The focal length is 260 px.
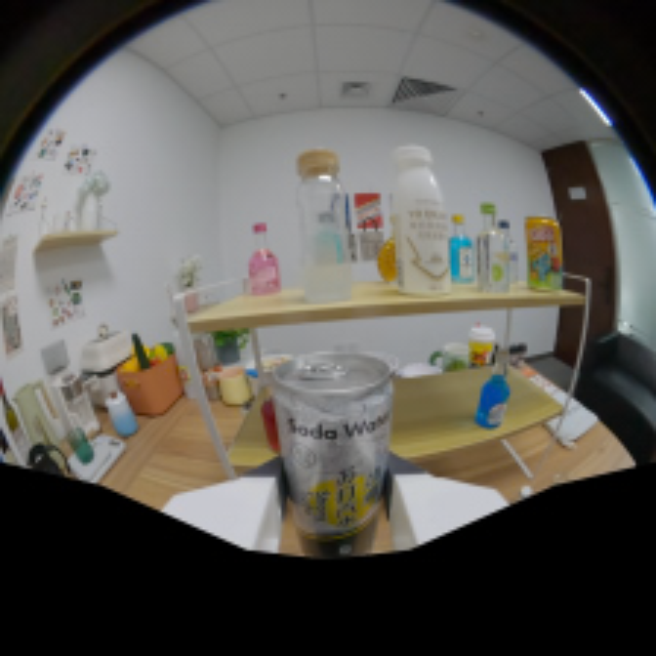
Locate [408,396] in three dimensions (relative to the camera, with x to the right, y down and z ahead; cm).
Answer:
(12.2, 10.2, 36.8)

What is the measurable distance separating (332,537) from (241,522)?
58 millimetres

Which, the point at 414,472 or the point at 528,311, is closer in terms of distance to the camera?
the point at 414,472

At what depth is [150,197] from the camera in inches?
37.24

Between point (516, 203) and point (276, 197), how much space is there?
7.610 ft

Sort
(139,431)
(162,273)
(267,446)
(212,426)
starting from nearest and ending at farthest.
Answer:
(212,426)
(267,446)
(139,431)
(162,273)

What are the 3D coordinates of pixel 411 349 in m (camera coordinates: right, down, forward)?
(0.733, 0.178, 2.170)

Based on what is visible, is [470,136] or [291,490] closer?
[291,490]

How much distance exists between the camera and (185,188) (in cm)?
129.4

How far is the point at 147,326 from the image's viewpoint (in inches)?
40.16

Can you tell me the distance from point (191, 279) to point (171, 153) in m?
0.840

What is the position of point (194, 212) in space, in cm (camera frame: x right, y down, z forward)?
(-92.3, -81.4, 146.1)

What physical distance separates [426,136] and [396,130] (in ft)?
0.910

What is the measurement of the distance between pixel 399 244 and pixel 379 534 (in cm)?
38.0

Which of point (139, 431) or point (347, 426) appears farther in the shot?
point (139, 431)

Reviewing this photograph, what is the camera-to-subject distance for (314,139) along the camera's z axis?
1696 millimetres

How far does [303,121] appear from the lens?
5.396 ft

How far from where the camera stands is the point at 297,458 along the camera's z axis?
0.088m

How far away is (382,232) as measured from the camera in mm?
1893

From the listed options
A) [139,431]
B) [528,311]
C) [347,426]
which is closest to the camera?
[347,426]

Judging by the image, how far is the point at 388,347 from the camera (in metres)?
2.164

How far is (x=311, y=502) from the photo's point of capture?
0.088 m

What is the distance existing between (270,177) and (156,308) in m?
1.399
